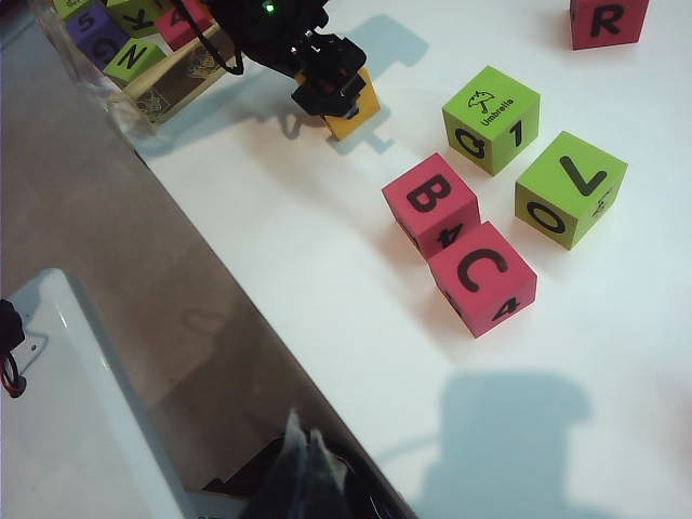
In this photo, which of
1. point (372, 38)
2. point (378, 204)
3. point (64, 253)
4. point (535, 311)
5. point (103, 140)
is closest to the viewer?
point (535, 311)

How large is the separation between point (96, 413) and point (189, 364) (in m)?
0.926

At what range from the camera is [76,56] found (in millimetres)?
579

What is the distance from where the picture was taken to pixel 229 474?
3.836 feet

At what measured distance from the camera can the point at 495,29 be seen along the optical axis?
1.516 feet

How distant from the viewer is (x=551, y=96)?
1.364 ft

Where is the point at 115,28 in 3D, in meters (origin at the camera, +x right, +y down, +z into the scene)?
(-0.271, -0.262, 0.565)

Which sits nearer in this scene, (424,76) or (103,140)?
(424,76)

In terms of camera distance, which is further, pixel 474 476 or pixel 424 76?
pixel 424 76

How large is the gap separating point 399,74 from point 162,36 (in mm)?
255

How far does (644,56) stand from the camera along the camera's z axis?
0.405 m

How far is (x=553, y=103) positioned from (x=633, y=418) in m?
0.253

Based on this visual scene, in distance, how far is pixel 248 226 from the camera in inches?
17.99

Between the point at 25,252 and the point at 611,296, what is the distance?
187.7 centimetres

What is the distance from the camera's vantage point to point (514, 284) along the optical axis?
31.2 centimetres

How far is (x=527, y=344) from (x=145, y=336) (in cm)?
127.9

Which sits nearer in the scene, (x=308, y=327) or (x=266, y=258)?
(x=308, y=327)

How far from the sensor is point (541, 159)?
34.0 centimetres

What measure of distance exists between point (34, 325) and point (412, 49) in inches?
18.13

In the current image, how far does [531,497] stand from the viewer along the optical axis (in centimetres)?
30.7

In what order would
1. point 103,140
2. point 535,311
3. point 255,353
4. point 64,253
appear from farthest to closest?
1. point 103,140
2. point 64,253
3. point 255,353
4. point 535,311

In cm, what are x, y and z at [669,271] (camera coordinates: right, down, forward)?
(21.5, 1.0, 33.5)

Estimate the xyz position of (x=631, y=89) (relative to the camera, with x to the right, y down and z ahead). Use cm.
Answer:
(22.5, -13.6, 39.7)
